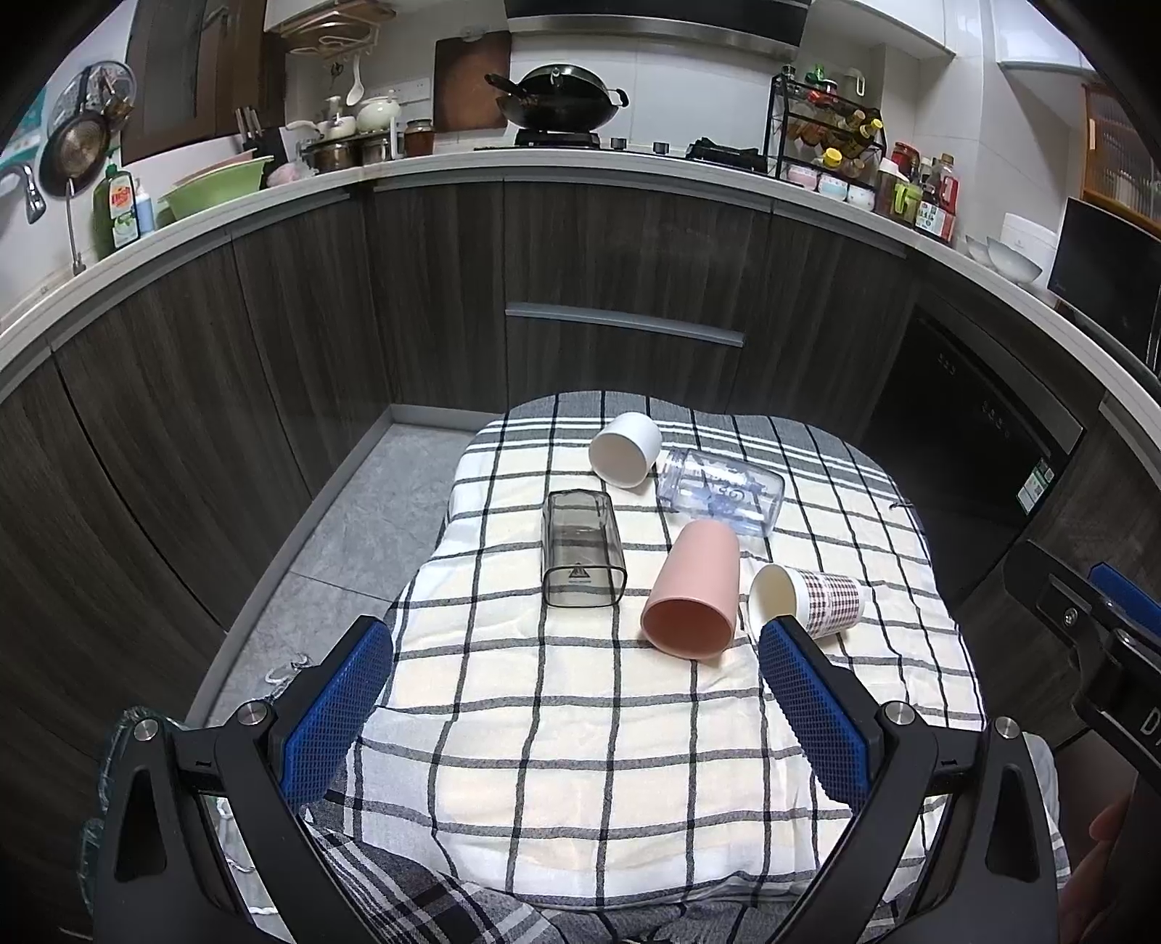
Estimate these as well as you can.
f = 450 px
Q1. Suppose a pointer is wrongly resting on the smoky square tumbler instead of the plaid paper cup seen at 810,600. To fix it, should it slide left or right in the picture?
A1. Right

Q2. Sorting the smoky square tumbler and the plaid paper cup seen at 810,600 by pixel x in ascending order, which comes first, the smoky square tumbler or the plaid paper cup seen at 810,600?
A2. The smoky square tumbler

